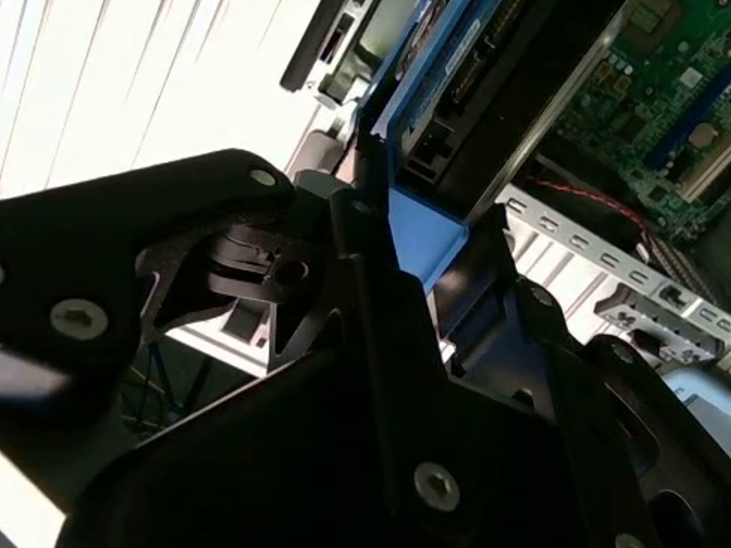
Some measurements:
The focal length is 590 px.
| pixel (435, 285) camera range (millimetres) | 148 |
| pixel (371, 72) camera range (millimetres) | 297 |
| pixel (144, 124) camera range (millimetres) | 499 |
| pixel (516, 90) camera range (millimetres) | 130 |
